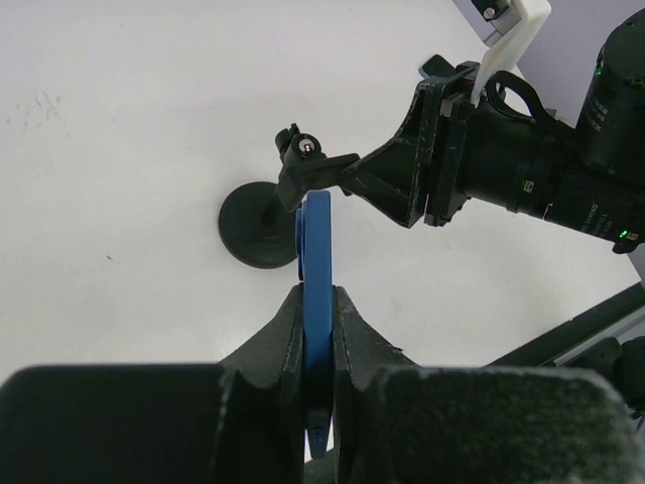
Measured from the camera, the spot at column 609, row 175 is 20 centimetres away.
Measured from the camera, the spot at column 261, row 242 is 47 centimetres away.
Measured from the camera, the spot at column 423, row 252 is 56 centimetres away.
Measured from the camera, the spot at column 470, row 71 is 26 centimetres away.
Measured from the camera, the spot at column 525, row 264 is 62 centimetres away.
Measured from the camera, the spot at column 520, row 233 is 64 centimetres away.
